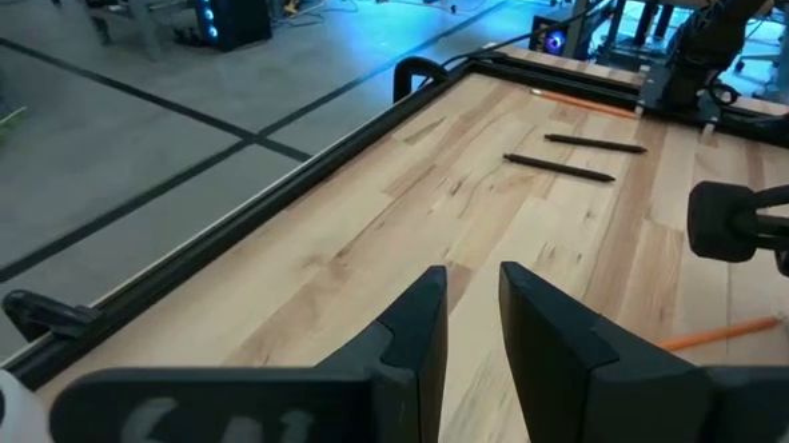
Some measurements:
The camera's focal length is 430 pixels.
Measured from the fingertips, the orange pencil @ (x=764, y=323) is 0.408 m away.
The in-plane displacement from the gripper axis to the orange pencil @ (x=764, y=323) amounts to 0.288 m right and 0.174 m down.
